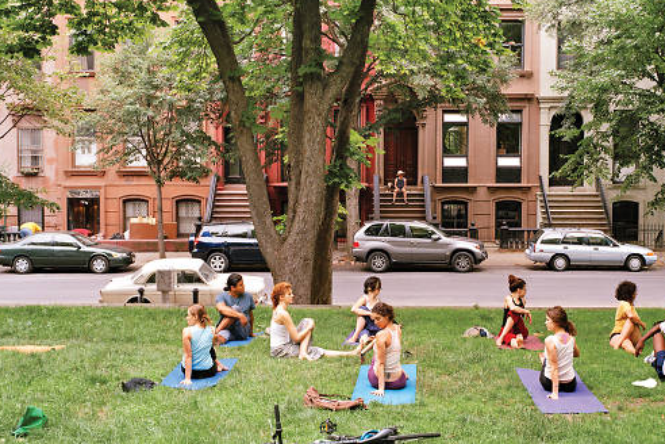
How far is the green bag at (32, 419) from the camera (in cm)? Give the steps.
Opposite edges: (36, 406), (18, 437)
Actual span: about 32.9 cm
Span in pixels = sqrt((36 - 18)^2 + (437 - 406)^2) = 36 px
Focal length: about 720 px
Depth = focal length * actual span / span in pixels = 720 * 32.9 / 36 = 658.0 cm
